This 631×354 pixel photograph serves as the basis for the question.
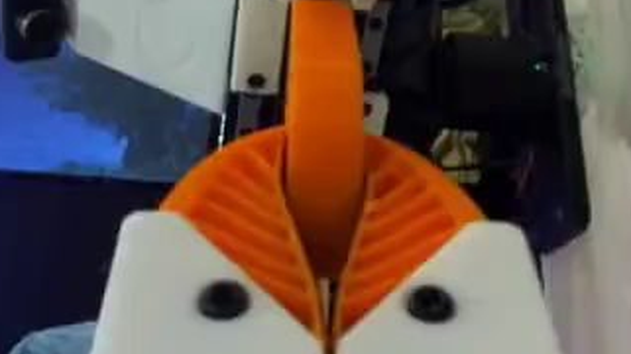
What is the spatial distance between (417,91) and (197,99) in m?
0.138

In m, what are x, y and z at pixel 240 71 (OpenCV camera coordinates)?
(-0.030, -0.042, 0.283)

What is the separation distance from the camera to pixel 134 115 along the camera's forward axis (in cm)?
243.2

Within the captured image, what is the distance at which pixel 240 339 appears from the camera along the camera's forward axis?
0.362 feet

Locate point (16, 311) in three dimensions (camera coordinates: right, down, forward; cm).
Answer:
(-77.9, 34.8, 191.3)

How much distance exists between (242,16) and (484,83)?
0.202 metres

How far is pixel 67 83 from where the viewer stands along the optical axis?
243.2cm

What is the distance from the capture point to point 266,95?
0.292m

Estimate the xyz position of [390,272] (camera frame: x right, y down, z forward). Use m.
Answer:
(0.013, 0.017, 0.129)

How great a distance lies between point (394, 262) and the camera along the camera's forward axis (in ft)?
0.427

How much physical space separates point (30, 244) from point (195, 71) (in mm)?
1816

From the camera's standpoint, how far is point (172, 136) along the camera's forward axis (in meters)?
2.430

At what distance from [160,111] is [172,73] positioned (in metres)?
2.175

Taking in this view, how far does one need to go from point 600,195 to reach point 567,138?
0.041m

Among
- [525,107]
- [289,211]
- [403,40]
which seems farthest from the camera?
[525,107]

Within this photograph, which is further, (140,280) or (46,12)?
(46,12)

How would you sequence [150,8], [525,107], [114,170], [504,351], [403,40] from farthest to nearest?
[114,170], [525,107], [403,40], [150,8], [504,351]

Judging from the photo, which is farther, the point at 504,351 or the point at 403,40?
the point at 403,40

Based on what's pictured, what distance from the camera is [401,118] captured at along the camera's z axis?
41.0 centimetres

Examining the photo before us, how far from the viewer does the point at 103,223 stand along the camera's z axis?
78.65 inches

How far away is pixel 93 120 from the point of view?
2.425 metres

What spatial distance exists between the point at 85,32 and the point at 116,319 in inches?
9.85

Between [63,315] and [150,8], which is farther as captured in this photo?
[63,315]
